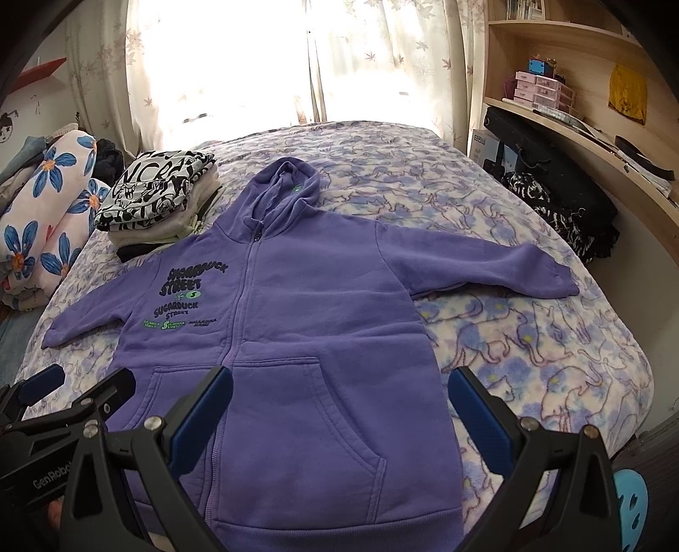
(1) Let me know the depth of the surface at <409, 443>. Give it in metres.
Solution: 0.222m.
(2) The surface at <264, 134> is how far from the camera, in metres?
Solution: 1.105m.
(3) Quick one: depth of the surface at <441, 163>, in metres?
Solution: 0.704m.
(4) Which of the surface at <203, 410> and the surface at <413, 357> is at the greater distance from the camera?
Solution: The surface at <413, 357>.
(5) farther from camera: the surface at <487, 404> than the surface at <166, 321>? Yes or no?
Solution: No.
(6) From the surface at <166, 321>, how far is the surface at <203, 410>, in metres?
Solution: 0.370m.
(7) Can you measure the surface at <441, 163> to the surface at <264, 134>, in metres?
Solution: 0.900m.
